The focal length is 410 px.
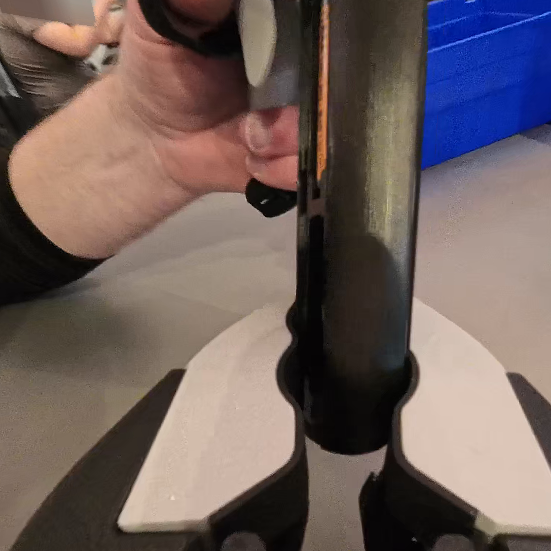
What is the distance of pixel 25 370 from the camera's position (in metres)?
0.323

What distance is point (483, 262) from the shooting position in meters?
0.268

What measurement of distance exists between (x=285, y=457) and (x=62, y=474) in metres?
0.215

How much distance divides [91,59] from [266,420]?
2.444m

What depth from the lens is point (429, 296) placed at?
259 mm

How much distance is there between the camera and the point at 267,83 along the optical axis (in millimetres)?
170

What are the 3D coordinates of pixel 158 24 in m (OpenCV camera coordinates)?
(-0.033, -0.077, 0.149)

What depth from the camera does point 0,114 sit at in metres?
2.053

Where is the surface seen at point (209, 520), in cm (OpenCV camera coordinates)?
(-0.9, 3.8, 6.1)

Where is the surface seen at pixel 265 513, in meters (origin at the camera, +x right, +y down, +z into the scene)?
(-0.001, 0.040, 0.066)

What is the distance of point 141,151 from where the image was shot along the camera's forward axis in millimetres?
238

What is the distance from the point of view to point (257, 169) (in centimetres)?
19.4

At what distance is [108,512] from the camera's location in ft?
0.213

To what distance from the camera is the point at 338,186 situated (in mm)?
90
